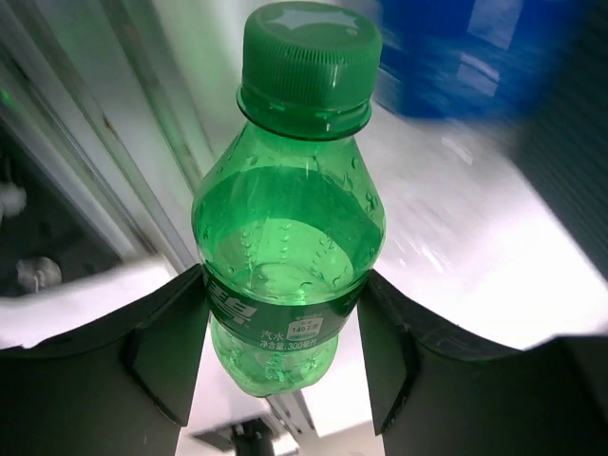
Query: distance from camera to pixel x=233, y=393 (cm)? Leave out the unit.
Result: 44.2
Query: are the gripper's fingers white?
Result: no, the gripper's fingers are black.
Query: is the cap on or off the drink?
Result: the cap is on
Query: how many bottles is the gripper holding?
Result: the gripper is holding one bottle.
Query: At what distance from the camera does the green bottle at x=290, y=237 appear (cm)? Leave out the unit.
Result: 9.7
